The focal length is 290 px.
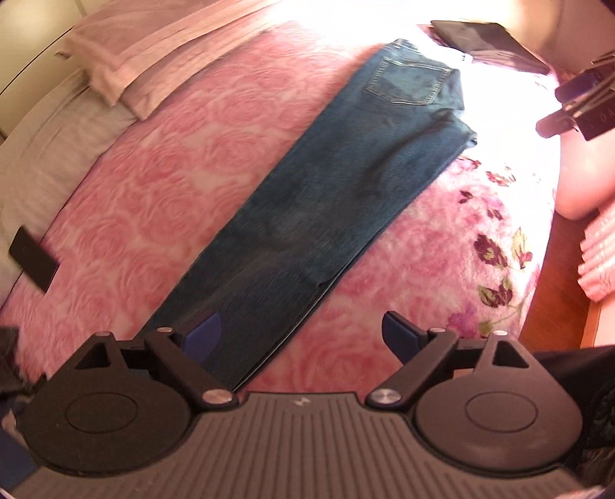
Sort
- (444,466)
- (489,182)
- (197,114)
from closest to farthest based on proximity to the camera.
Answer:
(444,466), (489,182), (197,114)

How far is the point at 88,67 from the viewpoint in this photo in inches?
17.51

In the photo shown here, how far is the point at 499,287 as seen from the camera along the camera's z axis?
1.035ft

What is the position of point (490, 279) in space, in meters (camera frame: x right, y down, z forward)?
(0.248, 0.039, 0.322)

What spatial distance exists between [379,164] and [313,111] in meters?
0.19

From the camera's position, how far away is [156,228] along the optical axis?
0.43 m

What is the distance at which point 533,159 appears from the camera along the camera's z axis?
0.40 metres

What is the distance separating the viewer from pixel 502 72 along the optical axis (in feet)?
1.74

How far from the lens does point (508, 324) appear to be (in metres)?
0.29

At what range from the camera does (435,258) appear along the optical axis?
13.65 inches

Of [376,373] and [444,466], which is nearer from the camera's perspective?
[444,466]

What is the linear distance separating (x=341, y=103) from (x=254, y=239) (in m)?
0.31

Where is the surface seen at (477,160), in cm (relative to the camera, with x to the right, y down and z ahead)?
(29.3, -15.1, 40.3)

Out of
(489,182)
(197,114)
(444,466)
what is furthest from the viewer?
(197,114)

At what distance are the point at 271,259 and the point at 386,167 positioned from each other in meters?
0.22

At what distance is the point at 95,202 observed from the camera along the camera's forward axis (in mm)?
479

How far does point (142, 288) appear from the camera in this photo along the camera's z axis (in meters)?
0.38

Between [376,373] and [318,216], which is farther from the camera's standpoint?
[318,216]

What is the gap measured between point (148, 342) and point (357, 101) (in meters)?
0.53

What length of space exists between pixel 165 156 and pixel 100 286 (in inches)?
10.96

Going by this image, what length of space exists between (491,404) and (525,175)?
50.6 cm

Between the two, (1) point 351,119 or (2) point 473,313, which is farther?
(1) point 351,119

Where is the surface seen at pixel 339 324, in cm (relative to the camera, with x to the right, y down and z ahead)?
(4.3, 8.7, 32.7)
